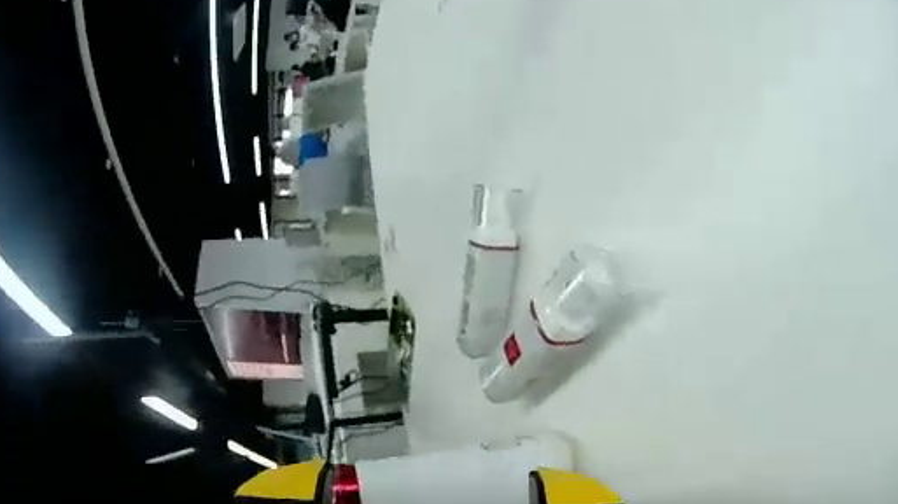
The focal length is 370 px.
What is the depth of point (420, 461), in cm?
15.9
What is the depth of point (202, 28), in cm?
301.6
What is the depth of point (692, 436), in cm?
11.1
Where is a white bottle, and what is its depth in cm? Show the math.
Location: (492, 238)
Edge pixels: (481, 356), (499, 188)
Size in the image = √((499 - 481)² + (356 - 188)²) = 169 px
Real size ≈ 11.6 cm
Depth = focal length · real size / size in the image = 370 · 11.6 / 169 = 25.4 cm
